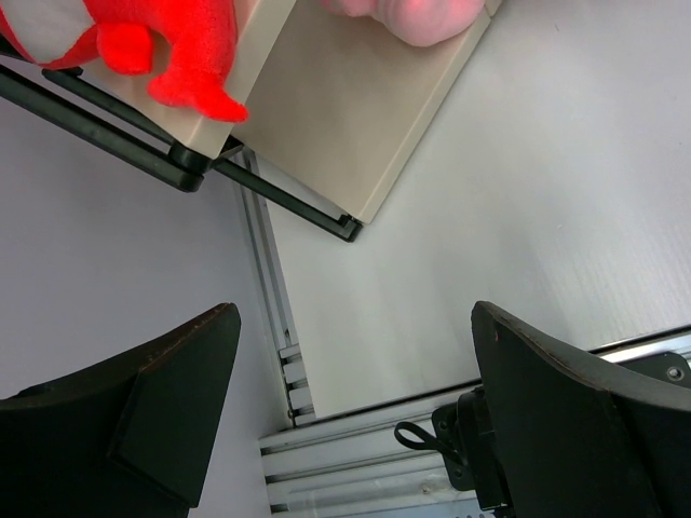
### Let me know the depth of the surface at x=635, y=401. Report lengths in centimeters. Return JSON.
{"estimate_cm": 6.3}

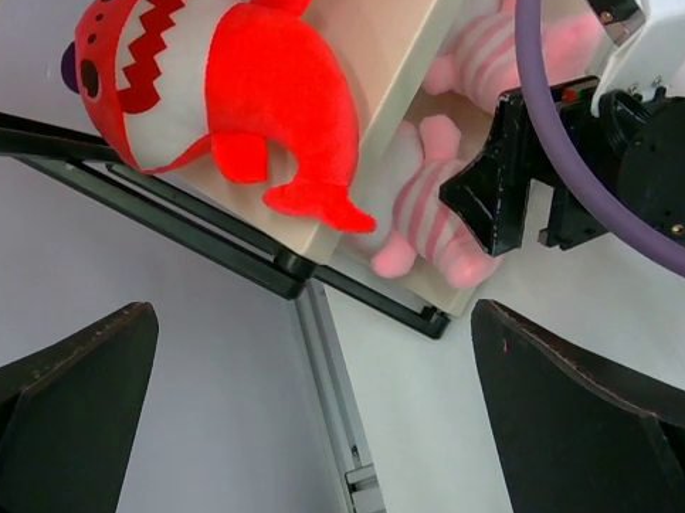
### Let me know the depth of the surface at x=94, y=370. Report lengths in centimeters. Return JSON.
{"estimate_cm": 10.7}

